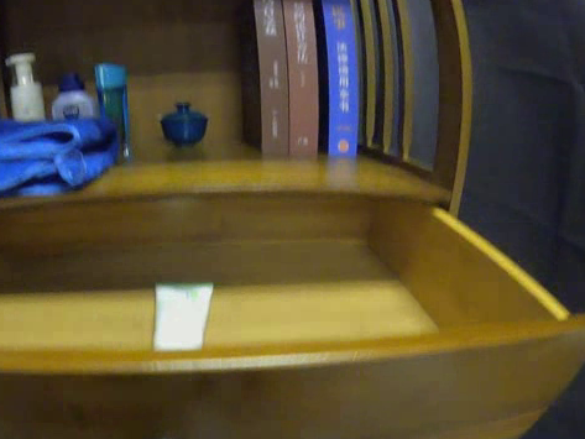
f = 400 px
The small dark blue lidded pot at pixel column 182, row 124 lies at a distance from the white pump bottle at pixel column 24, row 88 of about 8.7 in.
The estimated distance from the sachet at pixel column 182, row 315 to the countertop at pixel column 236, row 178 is 5.8 in.
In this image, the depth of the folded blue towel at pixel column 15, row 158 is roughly 11.4 in.
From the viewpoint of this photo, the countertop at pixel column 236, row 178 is 14.1 in away.
